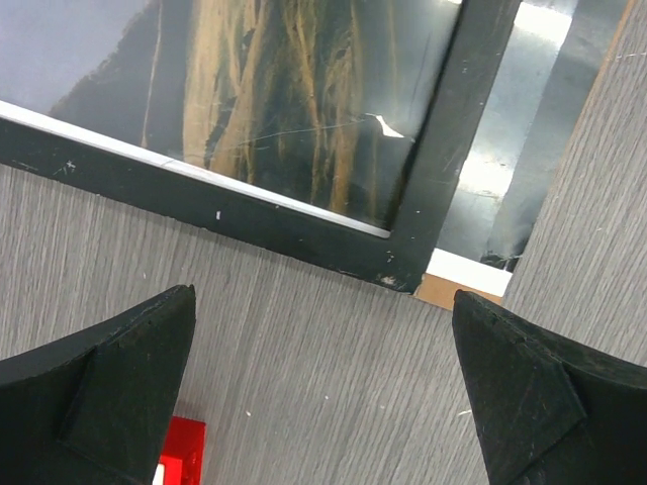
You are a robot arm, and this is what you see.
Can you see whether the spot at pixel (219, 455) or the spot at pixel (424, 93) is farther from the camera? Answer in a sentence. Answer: Measured from the camera, the farther of the spot at pixel (219, 455) and the spot at pixel (424, 93) is the spot at pixel (219, 455).
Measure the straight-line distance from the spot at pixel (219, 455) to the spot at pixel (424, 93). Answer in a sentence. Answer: In the real scene, the spot at pixel (219, 455) and the spot at pixel (424, 93) are separated by 22.4 centimetres, point to point.
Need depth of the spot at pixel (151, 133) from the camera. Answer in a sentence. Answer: Along the camera's viewing axis, the spot at pixel (151, 133) is 21.5 centimetres out.
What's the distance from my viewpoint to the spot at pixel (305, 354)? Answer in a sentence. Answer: The depth of the spot at pixel (305, 354) is 23.2 centimetres.
